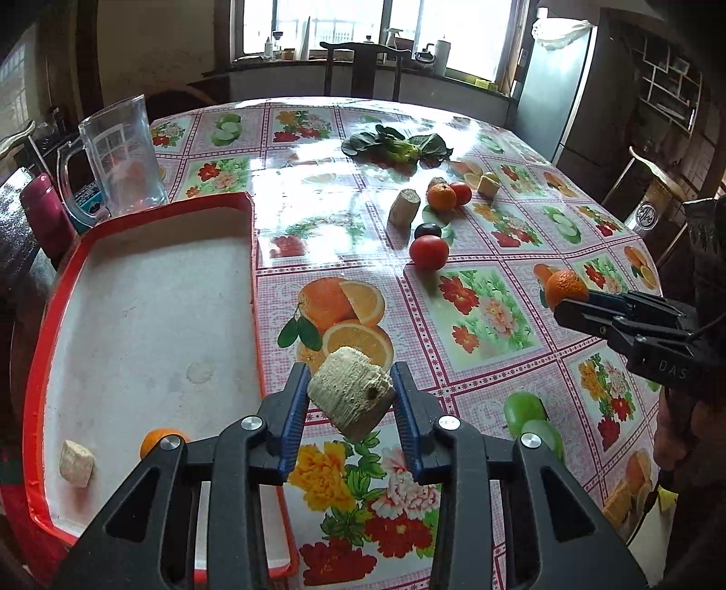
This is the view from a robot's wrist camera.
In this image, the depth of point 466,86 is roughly 1218 millimeters.
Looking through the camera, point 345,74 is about 1118 millimeters away.
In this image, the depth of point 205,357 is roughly 170 millimeters.
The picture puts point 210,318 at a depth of 190 millimeters.
